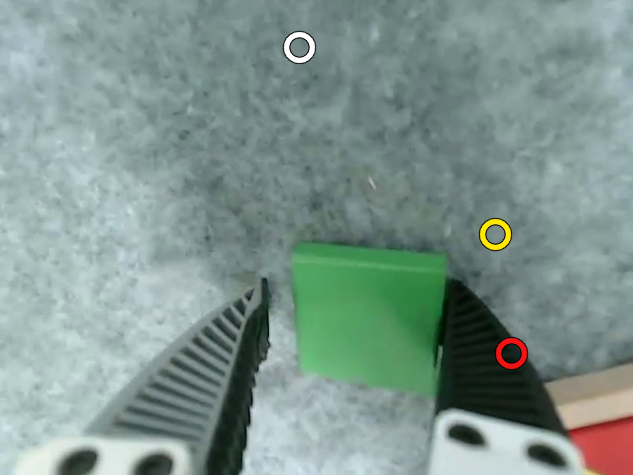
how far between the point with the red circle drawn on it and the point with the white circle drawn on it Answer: about 77 millimeters
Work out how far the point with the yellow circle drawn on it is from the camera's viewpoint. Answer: about 105 millimeters
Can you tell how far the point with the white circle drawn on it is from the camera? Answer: about 93 millimeters
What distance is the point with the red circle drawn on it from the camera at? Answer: about 92 millimeters
